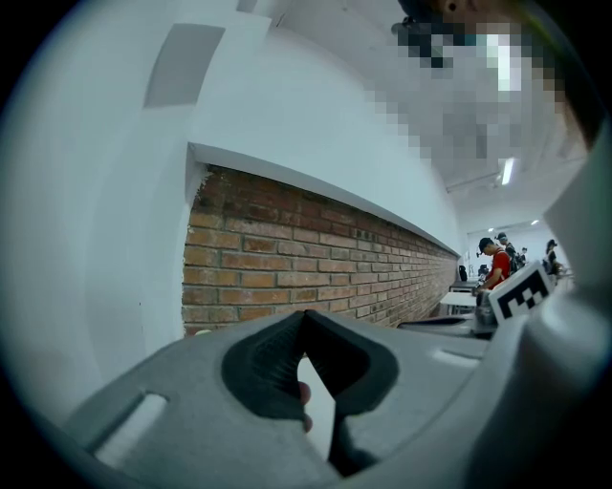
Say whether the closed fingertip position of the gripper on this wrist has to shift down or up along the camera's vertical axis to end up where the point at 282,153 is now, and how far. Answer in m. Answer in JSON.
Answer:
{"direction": "up", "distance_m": 0.313}

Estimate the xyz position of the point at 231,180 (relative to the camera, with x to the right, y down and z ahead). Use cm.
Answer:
(-25.6, -21.3, 44.4)

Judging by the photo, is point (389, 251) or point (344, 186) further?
point (389, 251)

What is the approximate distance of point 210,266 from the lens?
1.276ft

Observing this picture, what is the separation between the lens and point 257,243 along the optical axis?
18.56 inches

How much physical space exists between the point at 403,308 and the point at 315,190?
1.09 metres

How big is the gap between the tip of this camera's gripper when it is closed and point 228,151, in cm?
40.6

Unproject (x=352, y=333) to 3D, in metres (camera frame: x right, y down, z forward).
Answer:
(0.026, 0.051, 0.071)

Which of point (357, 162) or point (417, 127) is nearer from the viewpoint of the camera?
point (357, 162)

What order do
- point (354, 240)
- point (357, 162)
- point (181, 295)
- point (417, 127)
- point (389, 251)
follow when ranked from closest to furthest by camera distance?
point (181, 295), point (357, 162), point (354, 240), point (389, 251), point (417, 127)

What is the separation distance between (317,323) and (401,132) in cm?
171.4

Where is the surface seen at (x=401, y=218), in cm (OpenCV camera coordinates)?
(54.3, -14.0, 73.3)

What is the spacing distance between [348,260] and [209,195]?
2.068ft

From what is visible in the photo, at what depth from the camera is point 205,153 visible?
307 mm

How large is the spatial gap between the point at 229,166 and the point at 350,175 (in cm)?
43.1

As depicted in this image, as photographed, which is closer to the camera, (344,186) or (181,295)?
(181,295)

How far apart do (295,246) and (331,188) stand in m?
0.25

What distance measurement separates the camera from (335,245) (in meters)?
0.64

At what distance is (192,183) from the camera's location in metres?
0.36

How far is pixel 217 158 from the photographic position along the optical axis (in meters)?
0.33

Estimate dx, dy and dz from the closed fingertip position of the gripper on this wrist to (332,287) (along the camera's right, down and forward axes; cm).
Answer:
(10.7, 14.5, 49.9)

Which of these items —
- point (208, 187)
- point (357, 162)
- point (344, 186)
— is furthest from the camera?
point (357, 162)

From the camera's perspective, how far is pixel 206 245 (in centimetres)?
38.8

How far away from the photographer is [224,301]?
1.293 feet

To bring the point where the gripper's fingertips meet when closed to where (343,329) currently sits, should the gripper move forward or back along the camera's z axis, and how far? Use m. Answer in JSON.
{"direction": "back", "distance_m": 0.033}

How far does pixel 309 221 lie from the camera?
0.59m

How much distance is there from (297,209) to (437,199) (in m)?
2.00
